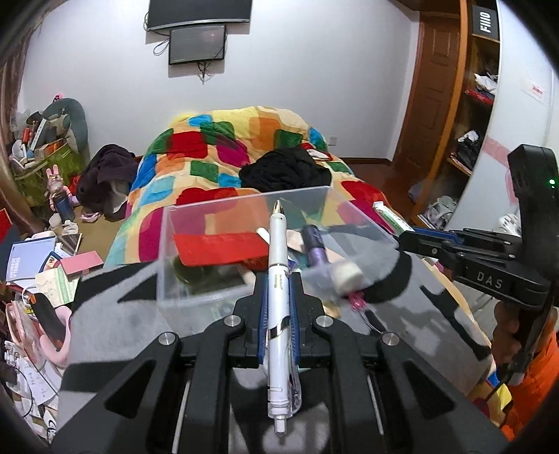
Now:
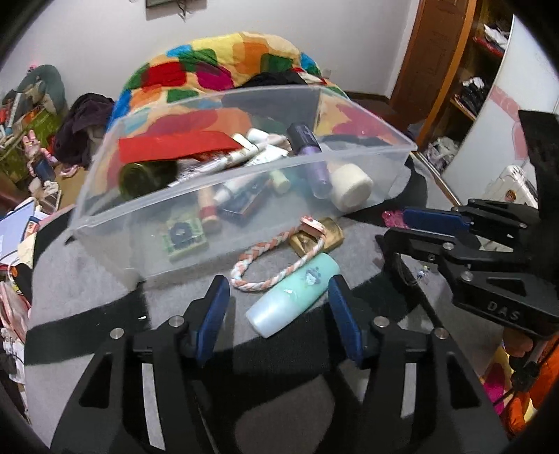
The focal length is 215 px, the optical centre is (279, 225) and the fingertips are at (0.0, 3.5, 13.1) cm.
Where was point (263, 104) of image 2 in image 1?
[280, 199]
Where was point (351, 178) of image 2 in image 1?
[347, 274]
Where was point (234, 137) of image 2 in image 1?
[259, 232]
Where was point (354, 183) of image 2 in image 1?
[348, 277]
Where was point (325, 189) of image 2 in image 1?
[327, 282]
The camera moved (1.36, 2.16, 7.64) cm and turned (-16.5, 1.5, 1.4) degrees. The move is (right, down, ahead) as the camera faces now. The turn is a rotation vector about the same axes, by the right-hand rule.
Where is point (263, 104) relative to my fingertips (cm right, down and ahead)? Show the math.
Match in image 1: (280, 199)
Lens distortion: too large to triangulate
Depth by eye ≈ 22.7 cm
Right of the camera ≈ -1.9 cm
Down from the camera ≈ -14.4 cm
From the fingertips = (right, down, depth) − fingertips = (-1.9, -14.4, 22.7) − (0.0, 3.5, 13.1) = (-1.9, -17.9, 9.6) cm
Would the fingertips close on that exact spot? no
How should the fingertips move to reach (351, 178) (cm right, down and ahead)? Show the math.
Match in image 1: (347, 274)
Lens distortion: too large to triangulate
Depth by eye ≈ 15.0 cm
Right of the camera ≈ 5.3 cm
Down from the camera ≈ -3.5 cm
From the fingertips = (right, down, depth) − fingertips = (5.3, -3.5, 15.0) − (0.0, 3.5, 13.1) = (5.3, -7.0, 1.9) cm
Would the fingertips close on that exact spot? no
